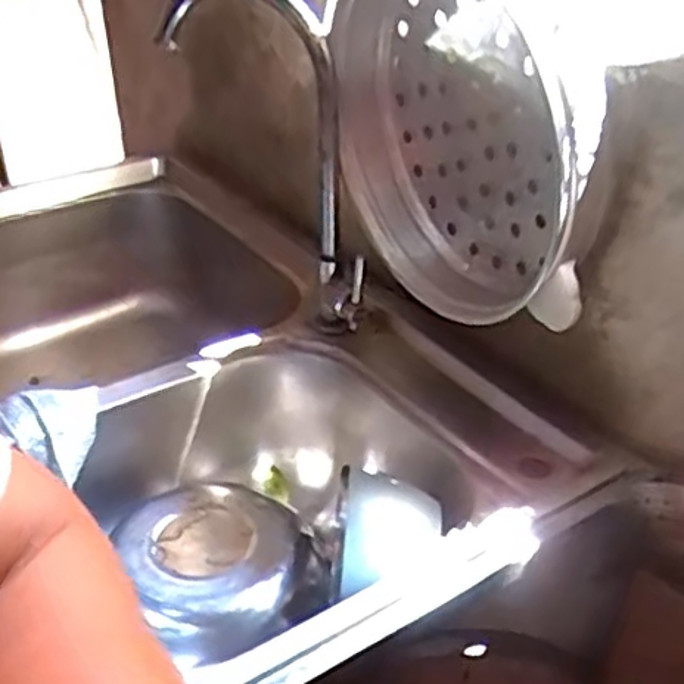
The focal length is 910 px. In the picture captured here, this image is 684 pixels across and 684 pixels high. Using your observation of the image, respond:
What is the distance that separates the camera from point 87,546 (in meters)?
0.352

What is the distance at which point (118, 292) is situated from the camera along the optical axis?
1.153 metres

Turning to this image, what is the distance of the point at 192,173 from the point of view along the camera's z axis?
1.174 metres

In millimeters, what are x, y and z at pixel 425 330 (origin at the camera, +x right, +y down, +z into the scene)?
(77, -10, 845)

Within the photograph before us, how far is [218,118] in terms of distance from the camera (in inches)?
41.46

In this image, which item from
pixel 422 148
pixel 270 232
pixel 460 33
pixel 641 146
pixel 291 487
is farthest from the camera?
pixel 270 232

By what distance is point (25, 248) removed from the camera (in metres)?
1.165

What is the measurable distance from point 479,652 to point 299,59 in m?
0.585

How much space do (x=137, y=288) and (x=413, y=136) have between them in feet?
1.588

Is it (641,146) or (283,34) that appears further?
(283,34)

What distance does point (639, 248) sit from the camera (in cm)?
65.6

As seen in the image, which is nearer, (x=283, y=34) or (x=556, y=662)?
(x=556, y=662)

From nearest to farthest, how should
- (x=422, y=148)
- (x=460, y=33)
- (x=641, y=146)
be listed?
1. (x=641, y=146)
2. (x=460, y=33)
3. (x=422, y=148)

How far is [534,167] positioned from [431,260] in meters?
0.136

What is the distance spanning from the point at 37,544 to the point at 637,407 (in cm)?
49.9

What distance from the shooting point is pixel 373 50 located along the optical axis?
30.59 inches

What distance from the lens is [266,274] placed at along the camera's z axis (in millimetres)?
1048

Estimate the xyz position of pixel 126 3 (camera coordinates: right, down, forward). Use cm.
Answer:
(-26.9, -42.0, 119.1)

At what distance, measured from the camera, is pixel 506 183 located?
724mm

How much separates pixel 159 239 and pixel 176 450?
14.17 inches

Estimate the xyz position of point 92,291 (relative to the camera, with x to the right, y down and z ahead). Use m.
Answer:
(-0.311, -0.062, 1.156)

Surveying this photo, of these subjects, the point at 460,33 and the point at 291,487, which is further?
the point at 291,487

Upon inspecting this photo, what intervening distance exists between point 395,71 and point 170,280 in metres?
0.464
